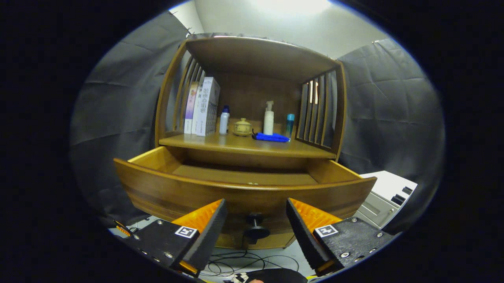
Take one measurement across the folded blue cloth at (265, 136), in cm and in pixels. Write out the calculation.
True size: about 15.1 cm
Endpoints: (252, 135), (289, 139)
Apparent size = sqrt((289 - 252)^2 + (139 - 135)^2) = 37 px
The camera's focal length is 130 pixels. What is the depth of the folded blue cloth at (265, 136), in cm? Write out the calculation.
Distance from the camera = focal length * true size / apparent size = 130 * 15.1 / 37 = 53.1 cm
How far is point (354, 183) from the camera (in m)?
0.167
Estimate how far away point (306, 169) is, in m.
0.489
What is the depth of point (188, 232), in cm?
6.0
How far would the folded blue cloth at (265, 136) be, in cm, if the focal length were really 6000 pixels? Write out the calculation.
Distance from the camera = focal length * true size / apparent size = 6000 * 15.1 / 37 = 2448.6 cm
